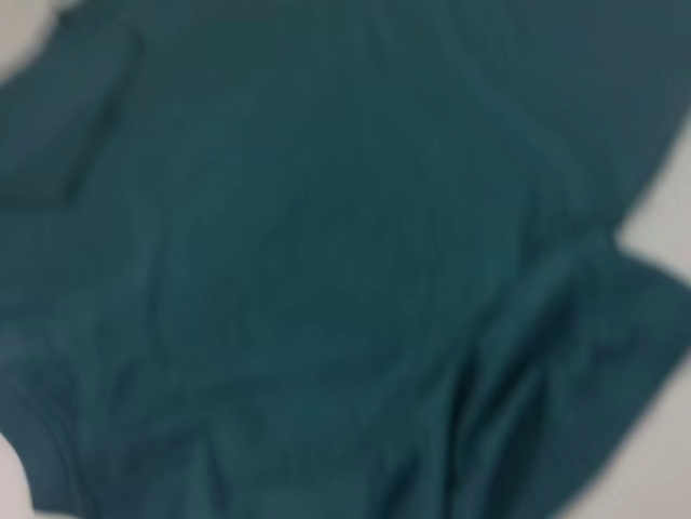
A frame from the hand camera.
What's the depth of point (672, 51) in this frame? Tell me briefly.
Seen from the camera, point (672, 51) lies at a depth of 44.6 cm.
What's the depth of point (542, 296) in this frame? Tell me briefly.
Seen from the camera, point (542, 296) lies at a depth of 35.9 cm.
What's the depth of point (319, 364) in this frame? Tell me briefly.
Seen from the camera, point (319, 364) lies at a depth of 35.9 cm.
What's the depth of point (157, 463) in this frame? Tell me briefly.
Seen from the camera, point (157, 463) lies at a depth of 35.0 cm.
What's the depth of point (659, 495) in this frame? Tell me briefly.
Seen from the camera, point (659, 495) lies at a depth of 29.9 cm.
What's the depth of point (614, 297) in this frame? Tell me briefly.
Seen from the camera, point (614, 297) lies at a depth of 35.7 cm.
